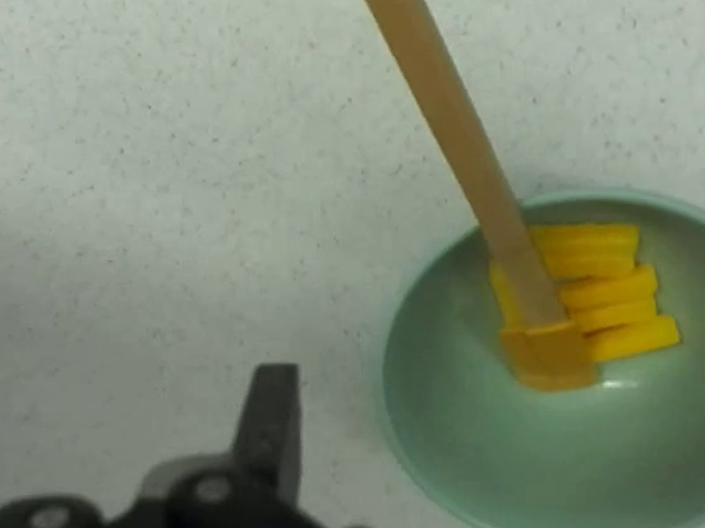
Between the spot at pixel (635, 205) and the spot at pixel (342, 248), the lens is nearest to the spot at pixel (635, 205).
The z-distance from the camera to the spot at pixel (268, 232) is 45 centimeters.
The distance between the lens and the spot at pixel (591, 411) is 43 centimeters.
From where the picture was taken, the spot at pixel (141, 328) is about 48 centimeters away.
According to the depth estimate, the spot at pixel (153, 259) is 46 centimeters from the camera.
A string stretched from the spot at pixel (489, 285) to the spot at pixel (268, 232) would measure 11 centimeters.
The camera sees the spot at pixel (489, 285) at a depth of 40 centimeters.
